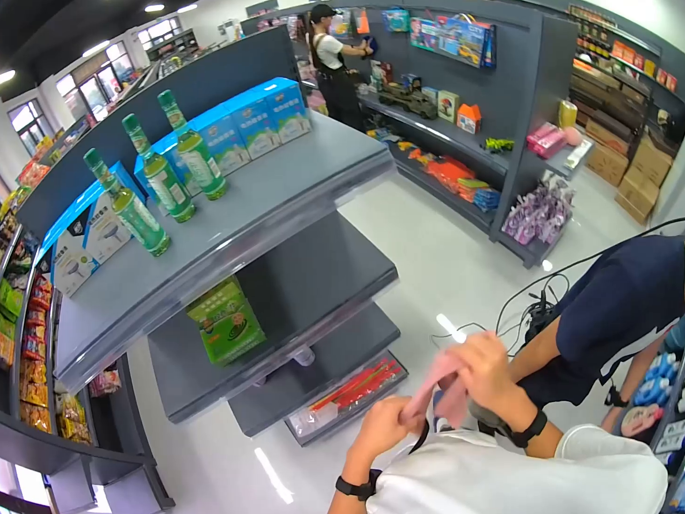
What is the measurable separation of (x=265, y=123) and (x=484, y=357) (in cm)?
50.5

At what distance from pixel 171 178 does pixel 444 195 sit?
238.4 centimetres

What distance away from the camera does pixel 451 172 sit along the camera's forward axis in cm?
224.2

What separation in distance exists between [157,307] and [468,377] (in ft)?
1.532

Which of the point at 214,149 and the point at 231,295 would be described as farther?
the point at 231,295

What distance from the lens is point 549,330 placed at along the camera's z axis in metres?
0.471

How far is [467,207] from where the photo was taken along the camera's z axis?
2.163 metres

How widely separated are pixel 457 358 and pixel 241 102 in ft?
1.774

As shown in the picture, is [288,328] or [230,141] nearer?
[230,141]

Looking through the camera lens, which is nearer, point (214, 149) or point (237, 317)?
point (214, 149)

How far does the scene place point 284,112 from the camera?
0.442 metres

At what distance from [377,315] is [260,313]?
1.544ft

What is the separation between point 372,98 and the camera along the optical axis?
254.8 cm

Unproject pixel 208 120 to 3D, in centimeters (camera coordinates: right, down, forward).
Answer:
(-22.2, -22.2, 39.5)

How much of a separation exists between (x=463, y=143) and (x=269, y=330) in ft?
6.431

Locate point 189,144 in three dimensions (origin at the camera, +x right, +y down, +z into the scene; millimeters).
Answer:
(-222, -162, 348)

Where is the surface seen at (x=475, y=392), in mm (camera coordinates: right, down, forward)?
(203, 210, 373)

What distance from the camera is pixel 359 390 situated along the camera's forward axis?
54.45 inches

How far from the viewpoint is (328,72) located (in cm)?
223.8

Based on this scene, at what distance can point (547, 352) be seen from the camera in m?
0.481

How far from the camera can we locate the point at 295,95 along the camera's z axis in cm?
42.8
